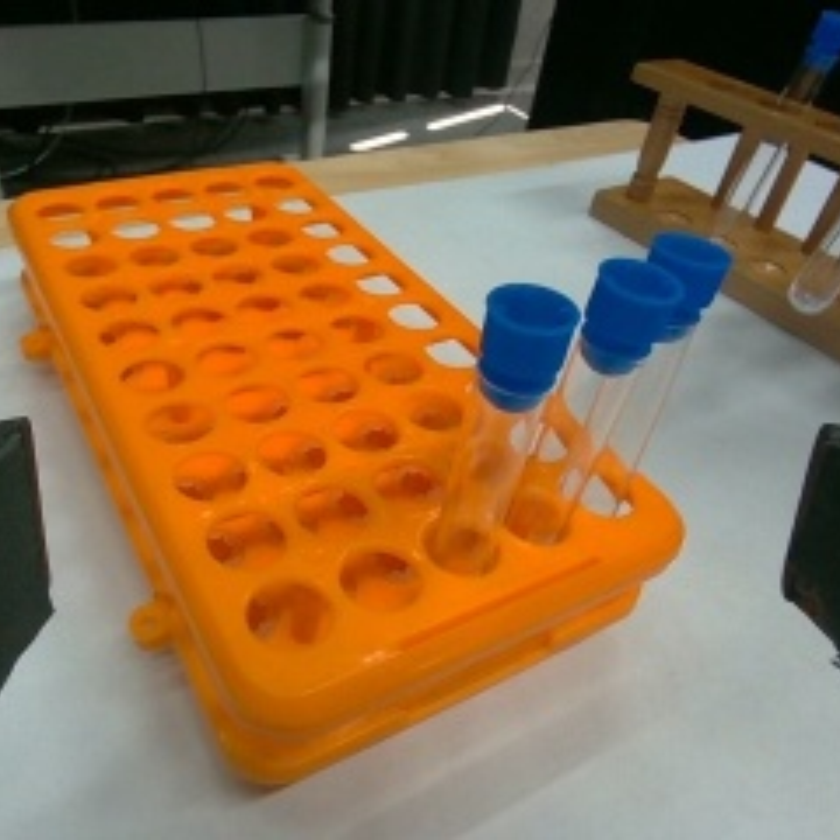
The smooth matt blue plastic cap at (530, 320) vs the orange rack at (264, 358), which is nearer the lens?
(a) the smooth matt blue plastic cap
(b) the orange rack
(a)
Roughly how far is the orange rack at (264, 358) from the smooth matt blue plastic cap at (530, 320) in the actual scene?
(a) 50.4 cm
(b) 30.4 cm
(c) 18.3 cm
(d) 11.0 cm
(d)
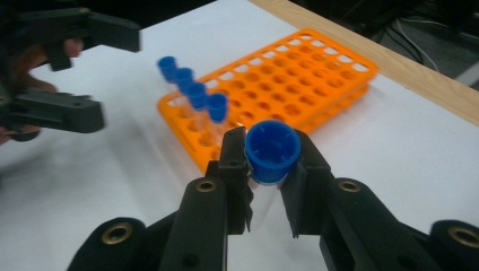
The orange rack at (302, 79) vs the blue cap at (273, 143), which is nearer the lens?
(a) the blue cap
(b) the orange rack
(a)
Roughly how far is the blue cap at (273, 143) from the orange rack at (302, 79) in the actual scene?
(a) 13.3 cm
(b) 21.9 cm
(b)
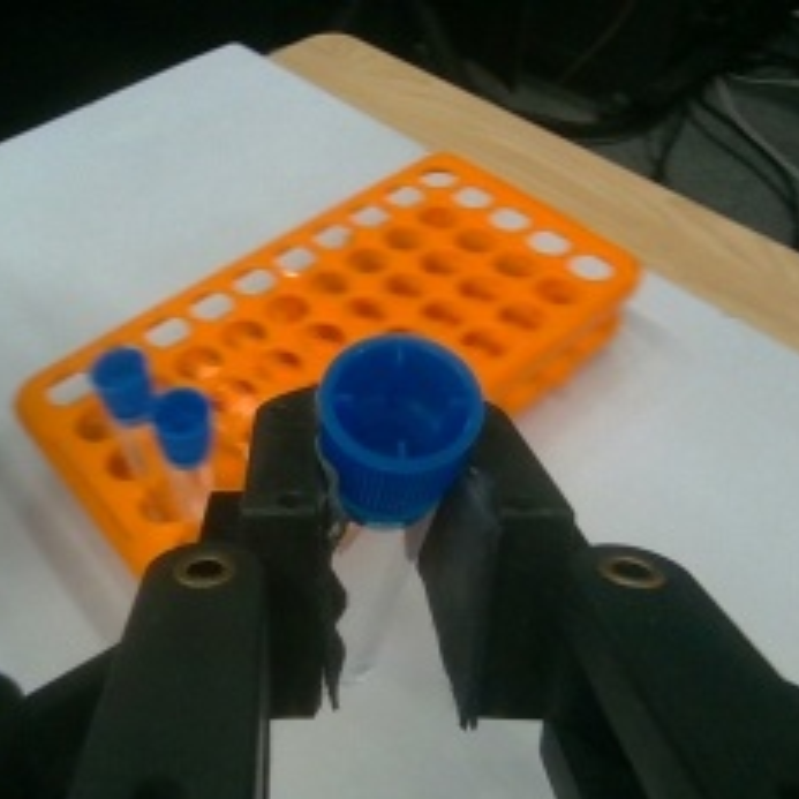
The blue-capped test tube at (119, 371) vs the blue cap at (399, 402), which is nearer the lens?
(a) the blue cap
(b) the blue-capped test tube
(a)
Roughly how far is the blue cap at (399, 402) from the blue-capped test tube at (119, 371) in the actual scene?
(a) 12.9 cm
(b) 26.4 cm
(a)
